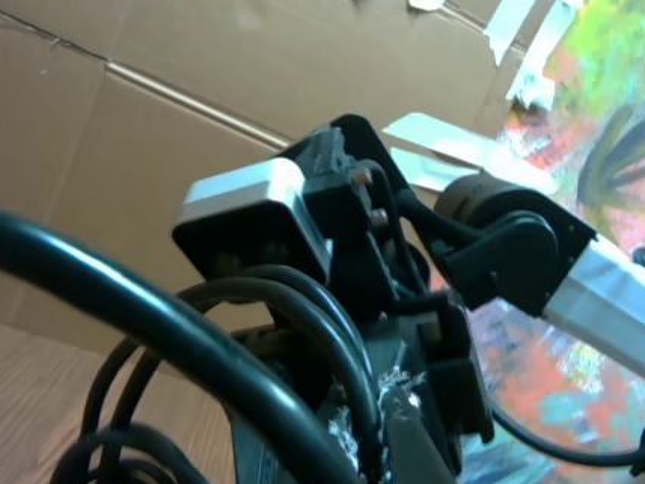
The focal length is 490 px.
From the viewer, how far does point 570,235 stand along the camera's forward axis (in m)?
0.250

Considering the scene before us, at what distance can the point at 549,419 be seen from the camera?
962mm

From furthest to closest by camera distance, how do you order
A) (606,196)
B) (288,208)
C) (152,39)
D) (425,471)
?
1. (606,196)
2. (152,39)
3. (288,208)
4. (425,471)

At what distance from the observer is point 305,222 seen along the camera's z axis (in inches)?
6.37

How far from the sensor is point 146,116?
753 mm

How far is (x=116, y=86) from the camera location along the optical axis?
74.0cm

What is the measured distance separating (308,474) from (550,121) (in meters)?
0.878

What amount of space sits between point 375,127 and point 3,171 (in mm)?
553

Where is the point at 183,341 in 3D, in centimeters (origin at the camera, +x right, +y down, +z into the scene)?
(-1.7, 1.2, 6.3)

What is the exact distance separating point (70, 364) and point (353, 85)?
1.997 feet

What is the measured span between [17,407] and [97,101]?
1.394ft

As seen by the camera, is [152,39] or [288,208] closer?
[288,208]

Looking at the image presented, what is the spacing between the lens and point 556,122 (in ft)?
2.654

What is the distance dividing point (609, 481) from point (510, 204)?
1076 millimetres

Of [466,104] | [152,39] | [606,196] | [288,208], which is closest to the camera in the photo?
[288,208]

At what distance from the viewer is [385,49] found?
755 millimetres

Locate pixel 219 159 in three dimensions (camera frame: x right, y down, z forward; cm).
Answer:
(-15.7, -12.8, 77.6)

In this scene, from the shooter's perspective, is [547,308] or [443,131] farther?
[443,131]

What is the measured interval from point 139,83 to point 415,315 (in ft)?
2.236

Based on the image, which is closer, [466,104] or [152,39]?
[152,39]

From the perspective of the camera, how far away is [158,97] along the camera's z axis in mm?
748

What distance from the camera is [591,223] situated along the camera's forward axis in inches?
33.87

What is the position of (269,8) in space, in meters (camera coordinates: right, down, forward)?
(-0.078, -0.345, 0.728)
